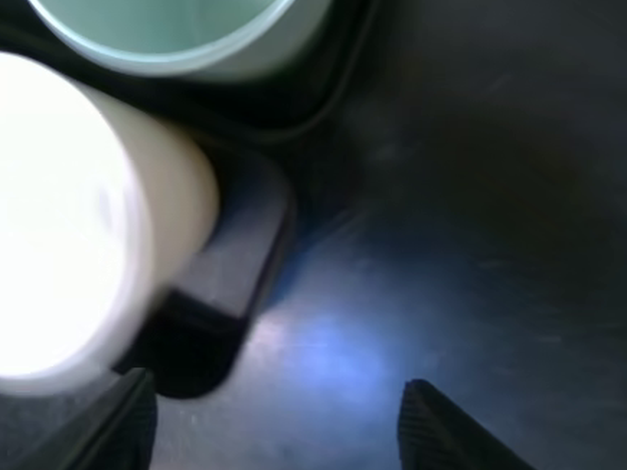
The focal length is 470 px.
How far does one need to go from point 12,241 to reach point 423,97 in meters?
0.15

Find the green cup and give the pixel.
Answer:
(170,12)

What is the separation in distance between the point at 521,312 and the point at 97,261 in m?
0.16

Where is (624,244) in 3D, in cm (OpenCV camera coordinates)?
(11.6, 0.4, 18.4)

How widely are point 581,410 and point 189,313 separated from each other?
0.16 m

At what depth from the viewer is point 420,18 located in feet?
0.58

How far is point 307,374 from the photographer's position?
8.01 inches

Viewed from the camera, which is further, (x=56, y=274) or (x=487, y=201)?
(x=487, y=201)

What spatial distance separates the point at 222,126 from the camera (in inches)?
7.39

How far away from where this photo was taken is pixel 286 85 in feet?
0.61

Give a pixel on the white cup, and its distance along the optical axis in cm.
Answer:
[26,265], 11.4 cm

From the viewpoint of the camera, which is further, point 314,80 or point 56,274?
point 314,80

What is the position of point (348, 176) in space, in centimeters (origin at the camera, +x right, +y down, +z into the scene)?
(1.3, -2.3, 18.9)

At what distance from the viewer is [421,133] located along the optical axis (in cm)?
18.3

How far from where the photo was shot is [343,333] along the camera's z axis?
0.20 m

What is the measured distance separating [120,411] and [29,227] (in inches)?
2.42

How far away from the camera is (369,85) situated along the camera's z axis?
0.18 metres

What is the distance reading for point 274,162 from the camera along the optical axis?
190 millimetres

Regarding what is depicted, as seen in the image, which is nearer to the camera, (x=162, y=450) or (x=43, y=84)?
(x=43, y=84)
